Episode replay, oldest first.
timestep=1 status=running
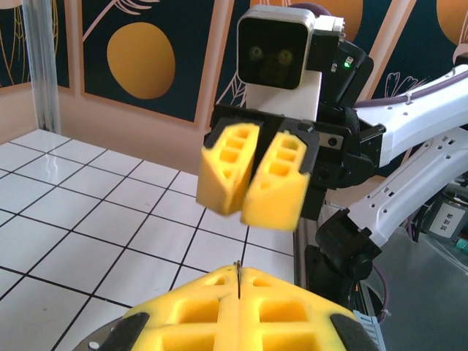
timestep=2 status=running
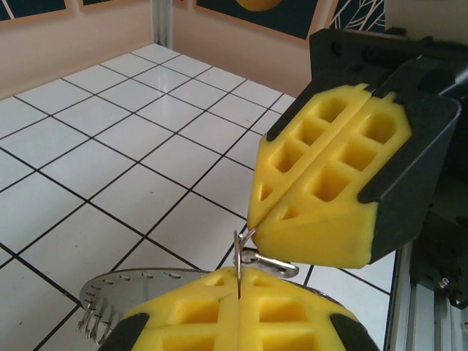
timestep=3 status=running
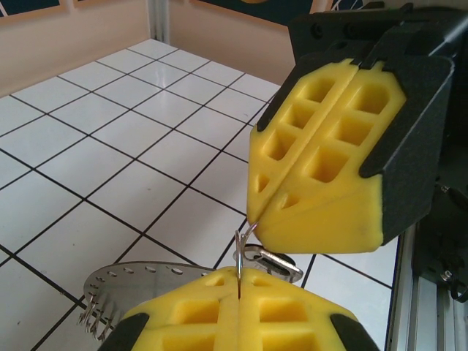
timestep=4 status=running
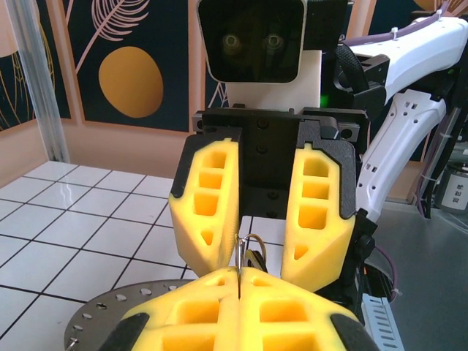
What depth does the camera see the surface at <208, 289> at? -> roughly 3.0in
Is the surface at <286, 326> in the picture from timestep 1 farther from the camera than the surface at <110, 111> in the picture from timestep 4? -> nope
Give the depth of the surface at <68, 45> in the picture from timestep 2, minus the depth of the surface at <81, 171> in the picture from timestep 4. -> -6.3in
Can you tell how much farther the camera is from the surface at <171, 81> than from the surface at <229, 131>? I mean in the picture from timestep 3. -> roughly 4.1in
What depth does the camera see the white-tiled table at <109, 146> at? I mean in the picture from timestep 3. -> roughly 18.5in
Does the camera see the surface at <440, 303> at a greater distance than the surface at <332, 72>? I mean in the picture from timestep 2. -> yep
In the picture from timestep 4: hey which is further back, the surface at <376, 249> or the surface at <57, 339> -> the surface at <376, 249>
